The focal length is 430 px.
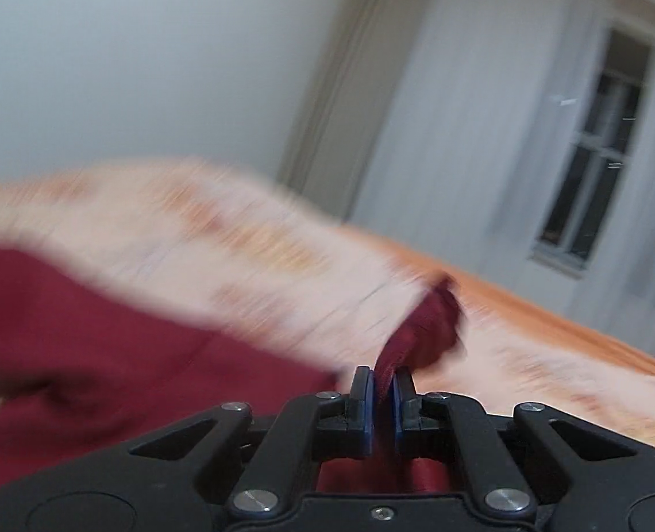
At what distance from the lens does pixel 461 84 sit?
234.5 centimetres

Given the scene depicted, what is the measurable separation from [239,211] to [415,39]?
231.5cm

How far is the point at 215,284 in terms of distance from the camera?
433 millimetres

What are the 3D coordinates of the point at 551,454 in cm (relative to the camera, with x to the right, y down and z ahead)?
(3.9, 3.4, 6.4)

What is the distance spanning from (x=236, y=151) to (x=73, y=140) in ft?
3.325

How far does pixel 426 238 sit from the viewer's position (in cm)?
255.5

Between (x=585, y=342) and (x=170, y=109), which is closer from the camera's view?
(x=585, y=342)

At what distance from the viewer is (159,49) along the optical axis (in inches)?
59.12

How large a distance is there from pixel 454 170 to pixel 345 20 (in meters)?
1.240

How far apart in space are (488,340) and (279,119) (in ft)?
7.293

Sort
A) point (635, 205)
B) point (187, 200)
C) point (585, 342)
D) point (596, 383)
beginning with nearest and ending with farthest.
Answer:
point (596, 383) → point (187, 200) → point (585, 342) → point (635, 205)

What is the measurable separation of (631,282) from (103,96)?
9.340ft

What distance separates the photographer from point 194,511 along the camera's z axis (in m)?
0.053

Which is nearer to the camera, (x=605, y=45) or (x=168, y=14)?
(x=168, y=14)

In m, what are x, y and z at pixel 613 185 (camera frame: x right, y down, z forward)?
(1.988, -0.584, 2.501)

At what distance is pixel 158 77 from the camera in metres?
1.577

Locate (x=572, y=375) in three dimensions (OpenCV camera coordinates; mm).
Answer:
(317, 144, 483)

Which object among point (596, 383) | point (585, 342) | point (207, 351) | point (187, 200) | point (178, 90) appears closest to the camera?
point (207, 351)

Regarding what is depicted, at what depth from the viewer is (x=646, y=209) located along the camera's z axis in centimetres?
200.5

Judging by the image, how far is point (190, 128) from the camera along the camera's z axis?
73.70 inches

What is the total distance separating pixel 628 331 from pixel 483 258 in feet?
3.430

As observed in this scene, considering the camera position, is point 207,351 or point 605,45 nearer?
point 207,351

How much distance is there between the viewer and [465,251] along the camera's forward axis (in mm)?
2477
